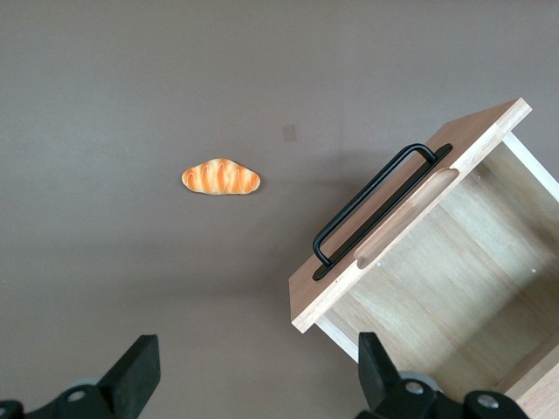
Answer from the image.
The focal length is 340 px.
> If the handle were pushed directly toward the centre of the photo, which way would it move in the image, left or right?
Left
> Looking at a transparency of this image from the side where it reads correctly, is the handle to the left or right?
Right
